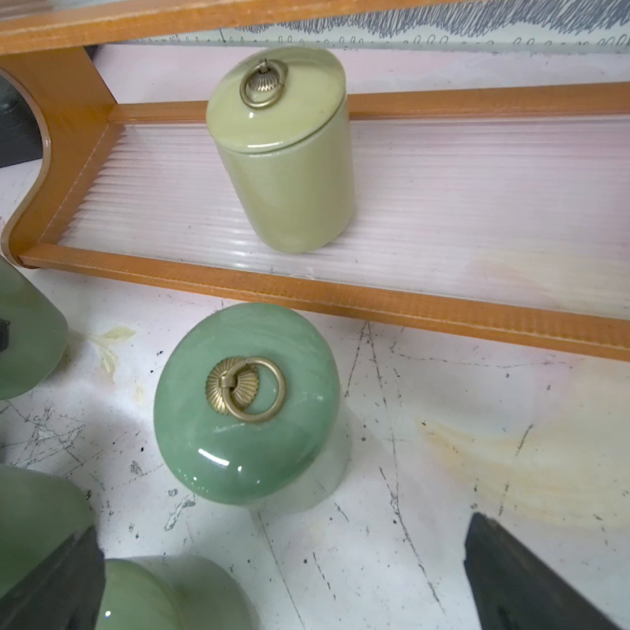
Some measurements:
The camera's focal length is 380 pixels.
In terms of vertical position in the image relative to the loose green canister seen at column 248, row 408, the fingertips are further down.
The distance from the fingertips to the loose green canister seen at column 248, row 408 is 5.3 centimeters.
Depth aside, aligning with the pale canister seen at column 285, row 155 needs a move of 0.0 centimeters right and 7.4 centimeters up.
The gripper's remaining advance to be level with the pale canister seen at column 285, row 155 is 15.0 centimeters.
